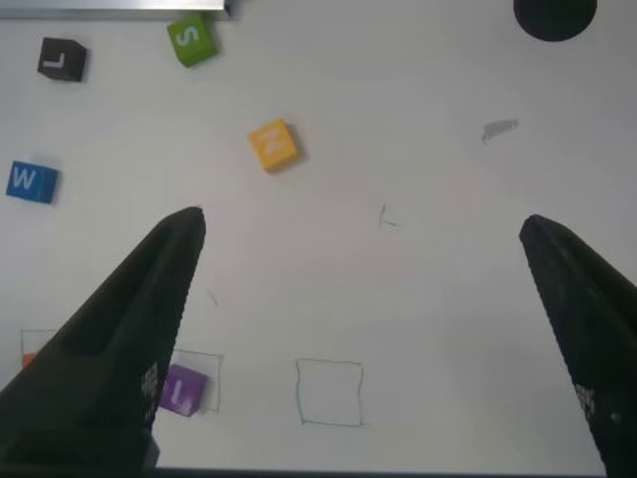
Measured across, the drawn square near (329,380) comes to 47 millimetres.
The estimated distance from the block near (32,179) to the drawn square near (329,380) is 285 millimetres.
Measured from the camera, the drawn square near (329,380) is 323 millimetres away.
